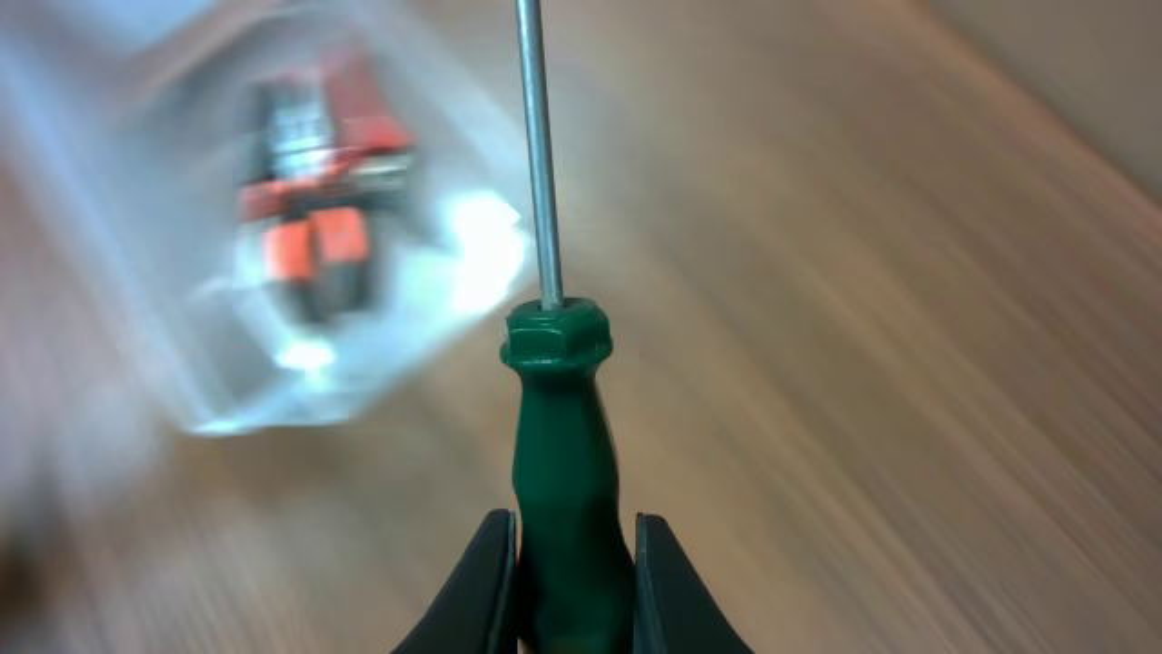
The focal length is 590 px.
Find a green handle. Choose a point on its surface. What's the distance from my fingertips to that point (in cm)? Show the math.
Where the fingertips would meet: at (574, 541), depth ~ 9.5 cm
Green handle: at (574, 569), depth ~ 8.3 cm
Ahead = object depth - fingertip depth = 8.3 - 9.5 = -1.2 cm
Right of the fingertips ~ 0.0 cm
Down from the fingertips ~ 0.0 cm
Distance = sqrt(ahead**2 + right**2 + down**2) = sqrt((-1.2)**2 + 0.0**2 + 0.0**2) = 1.2 cm
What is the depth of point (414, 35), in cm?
39.5
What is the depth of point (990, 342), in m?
0.32
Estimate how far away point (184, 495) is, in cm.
33.9
